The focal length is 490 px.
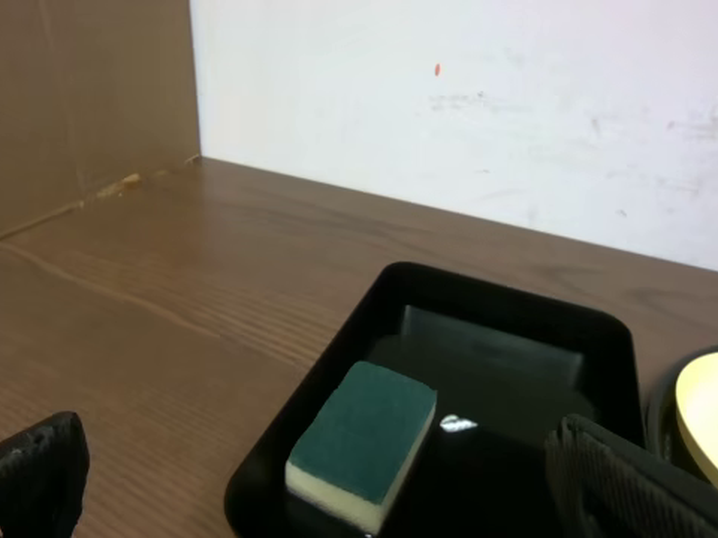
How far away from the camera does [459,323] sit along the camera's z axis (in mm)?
414

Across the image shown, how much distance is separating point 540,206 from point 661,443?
32.7 centimetres

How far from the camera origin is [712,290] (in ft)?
1.698

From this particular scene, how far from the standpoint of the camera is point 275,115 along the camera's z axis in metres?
0.673

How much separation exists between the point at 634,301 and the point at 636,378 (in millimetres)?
186

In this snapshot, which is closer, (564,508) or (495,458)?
(564,508)

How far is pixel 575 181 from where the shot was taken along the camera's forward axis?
56.2 centimetres

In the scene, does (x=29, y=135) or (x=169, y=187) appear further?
(x=169, y=187)

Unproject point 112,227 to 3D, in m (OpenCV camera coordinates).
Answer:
(-0.279, -0.047, 0.529)

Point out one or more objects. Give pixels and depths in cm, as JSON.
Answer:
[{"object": "sponge", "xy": [364, 443], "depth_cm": 27.0}, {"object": "brown wall panel", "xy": [2, 121], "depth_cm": 47.1}]

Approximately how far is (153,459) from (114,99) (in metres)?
0.484

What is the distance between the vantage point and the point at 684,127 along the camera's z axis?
50.3 centimetres

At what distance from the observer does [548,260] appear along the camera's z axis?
543 mm

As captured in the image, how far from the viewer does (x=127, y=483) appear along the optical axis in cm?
26.6

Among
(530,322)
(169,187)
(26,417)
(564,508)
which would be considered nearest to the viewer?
(564,508)

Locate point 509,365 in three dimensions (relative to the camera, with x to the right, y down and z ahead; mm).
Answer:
(116, 75, 387)

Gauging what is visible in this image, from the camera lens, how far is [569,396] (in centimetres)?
36.3

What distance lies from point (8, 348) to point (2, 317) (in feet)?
0.153
